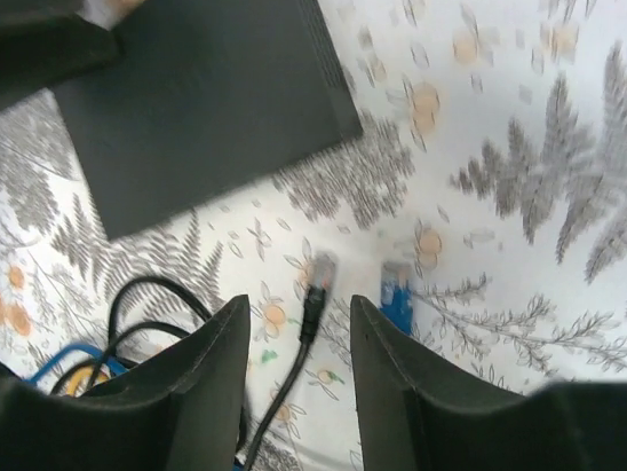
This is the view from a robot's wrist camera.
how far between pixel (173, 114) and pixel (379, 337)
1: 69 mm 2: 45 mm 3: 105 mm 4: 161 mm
4: 161 mm

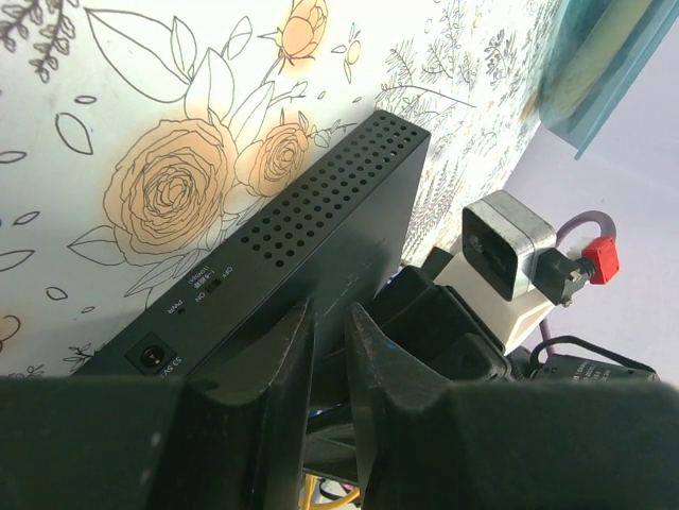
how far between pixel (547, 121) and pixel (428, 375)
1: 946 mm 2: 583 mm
2: 583 mm

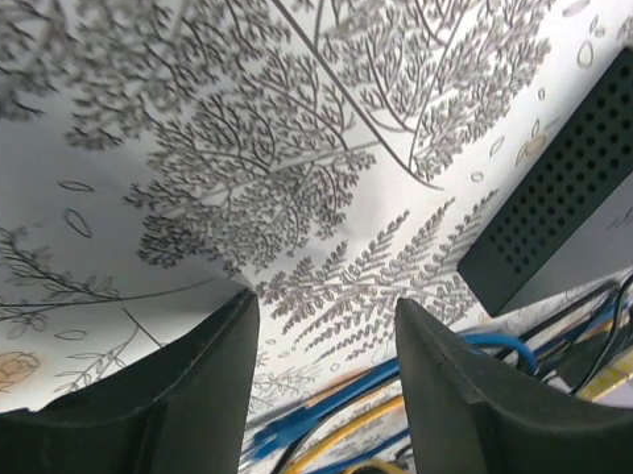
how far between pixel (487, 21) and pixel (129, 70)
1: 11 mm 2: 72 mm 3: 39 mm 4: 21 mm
2: 72 mm

